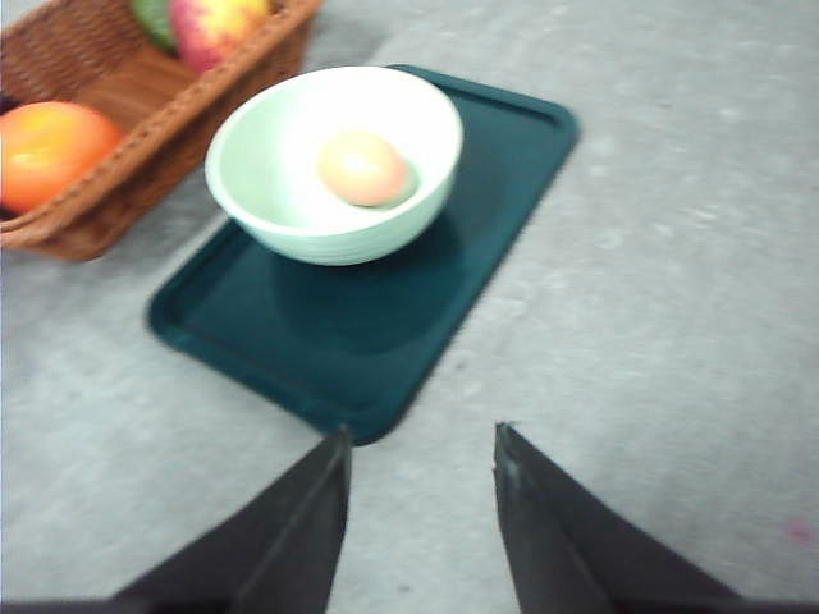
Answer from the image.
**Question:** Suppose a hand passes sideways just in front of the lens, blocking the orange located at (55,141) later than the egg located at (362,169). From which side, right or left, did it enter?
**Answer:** Right.

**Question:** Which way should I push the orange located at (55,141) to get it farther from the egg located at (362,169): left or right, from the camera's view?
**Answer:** Left.

